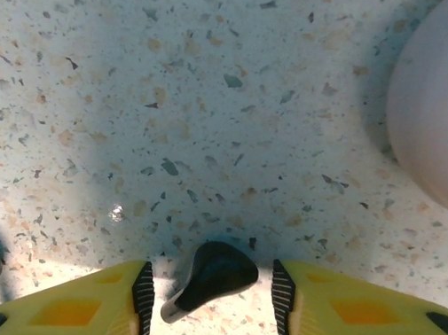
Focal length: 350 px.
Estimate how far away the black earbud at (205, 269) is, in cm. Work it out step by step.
Real size ≈ 1.3 cm
Edges: (197, 249), (216, 298)
Size in the image = √((216 − 197)² + (298 − 249)²) = 53 px
Depth = focal length × real size / size in the image = 350 × 1.3 / 53 = 8.6 cm
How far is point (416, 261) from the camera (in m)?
0.086
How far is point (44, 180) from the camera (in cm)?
9.4
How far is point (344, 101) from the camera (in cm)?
7.7
